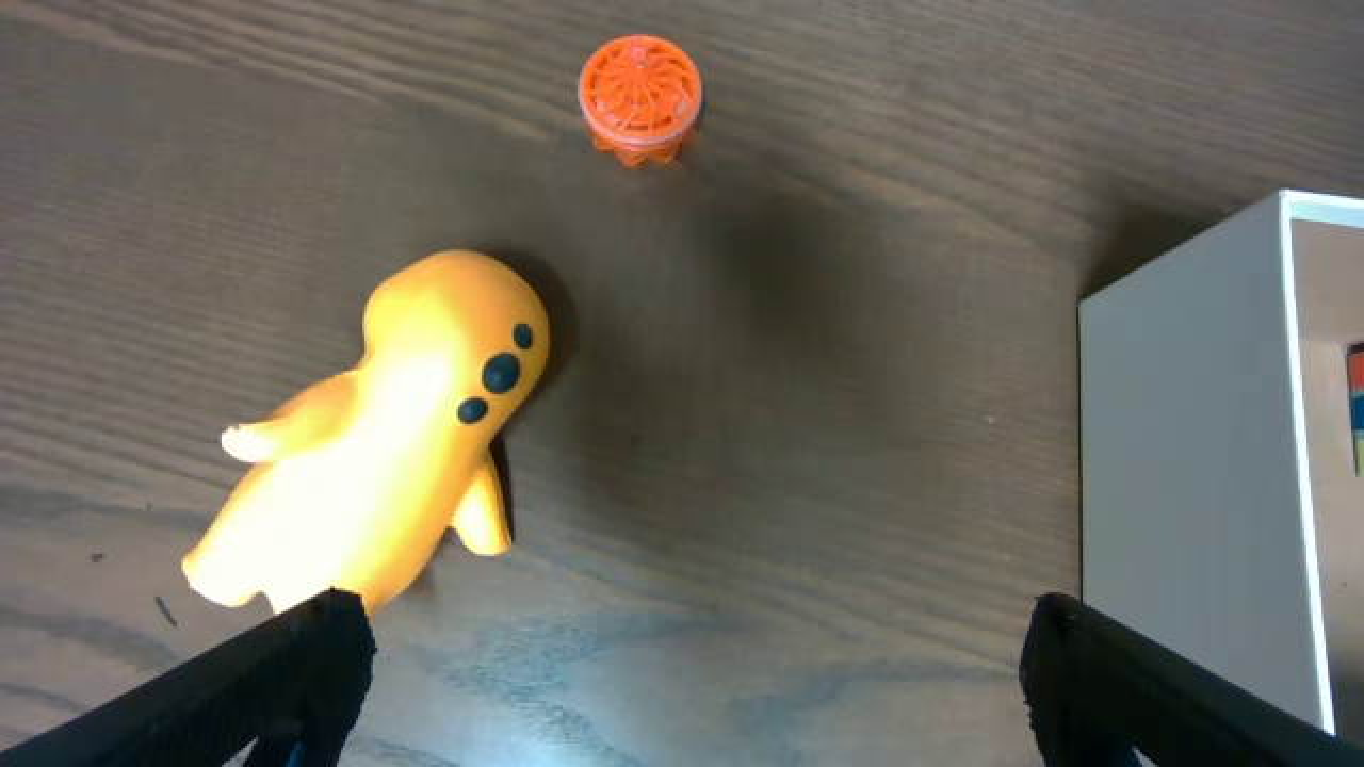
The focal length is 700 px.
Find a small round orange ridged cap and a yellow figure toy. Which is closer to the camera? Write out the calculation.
Small round orange ridged cap: pixel (642, 77), depth ~ 28.8 cm
Yellow figure toy: pixel (371, 476), depth ~ 21.2 cm
Compare the depths: 21.2 < 28.8
Closer: yellow figure toy
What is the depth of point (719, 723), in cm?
25.7
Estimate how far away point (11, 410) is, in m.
0.266
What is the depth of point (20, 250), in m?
0.281
